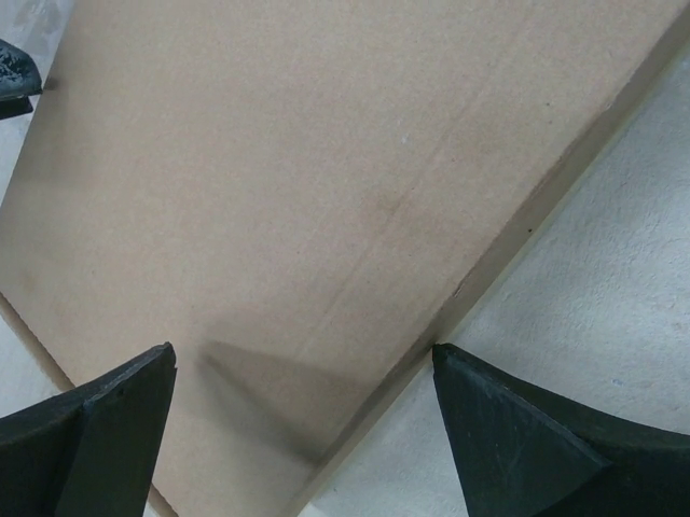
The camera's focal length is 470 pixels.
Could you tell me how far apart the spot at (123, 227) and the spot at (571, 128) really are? 15.0 centimetres
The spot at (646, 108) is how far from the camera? 15.7 centimetres
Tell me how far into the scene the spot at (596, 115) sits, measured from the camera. 10.9 centimetres
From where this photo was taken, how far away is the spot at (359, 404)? 13.5 centimetres
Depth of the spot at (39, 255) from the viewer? 19.5 centimetres
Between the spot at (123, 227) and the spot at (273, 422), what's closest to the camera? the spot at (273, 422)
